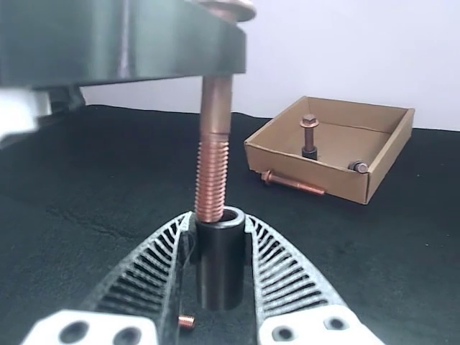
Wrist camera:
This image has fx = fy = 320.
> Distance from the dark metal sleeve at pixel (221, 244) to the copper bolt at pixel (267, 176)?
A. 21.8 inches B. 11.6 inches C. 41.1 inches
B. 11.6 inches
